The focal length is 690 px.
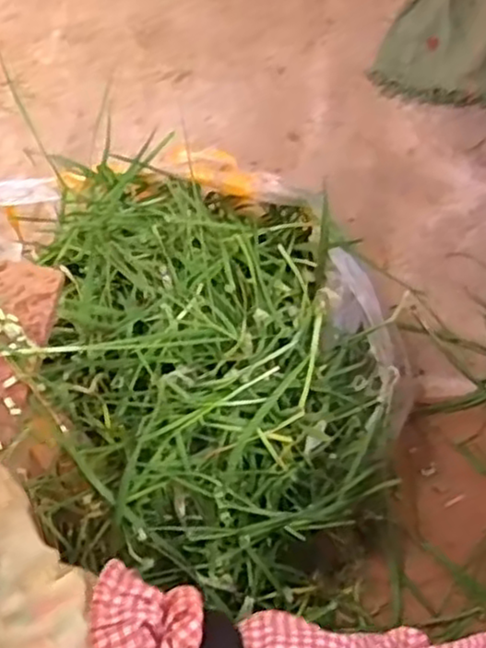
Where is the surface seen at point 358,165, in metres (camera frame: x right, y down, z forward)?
(0.210, -0.287, 1.284)

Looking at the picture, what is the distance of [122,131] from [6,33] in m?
0.383

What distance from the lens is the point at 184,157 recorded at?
3.204ft

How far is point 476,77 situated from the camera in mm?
1409

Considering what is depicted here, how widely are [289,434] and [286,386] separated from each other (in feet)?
0.180

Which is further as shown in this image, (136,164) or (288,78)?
(288,78)

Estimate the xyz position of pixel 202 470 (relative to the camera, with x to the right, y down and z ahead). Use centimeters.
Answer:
(-4.5, 16.3, 75.7)

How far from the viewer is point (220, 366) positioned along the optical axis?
0.795m

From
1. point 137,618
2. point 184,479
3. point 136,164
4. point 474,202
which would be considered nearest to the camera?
point 137,618

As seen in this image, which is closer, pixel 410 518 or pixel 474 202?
pixel 410 518

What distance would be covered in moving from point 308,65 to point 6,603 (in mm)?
1286

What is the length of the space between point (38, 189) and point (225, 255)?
0.308m

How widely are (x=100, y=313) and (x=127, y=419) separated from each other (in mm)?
138

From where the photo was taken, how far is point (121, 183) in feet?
3.337

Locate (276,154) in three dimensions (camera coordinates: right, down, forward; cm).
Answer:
(6.1, -31.4, 131.2)

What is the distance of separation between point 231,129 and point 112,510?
0.812 meters

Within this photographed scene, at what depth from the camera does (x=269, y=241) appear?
2.926ft

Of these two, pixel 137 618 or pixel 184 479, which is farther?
pixel 184 479

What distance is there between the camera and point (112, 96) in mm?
1347

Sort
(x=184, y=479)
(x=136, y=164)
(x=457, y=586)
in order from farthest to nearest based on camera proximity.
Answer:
(x=136, y=164) > (x=457, y=586) > (x=184, y=479)

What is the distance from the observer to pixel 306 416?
0.775m

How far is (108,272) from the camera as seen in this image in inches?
34.18

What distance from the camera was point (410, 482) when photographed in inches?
36.97
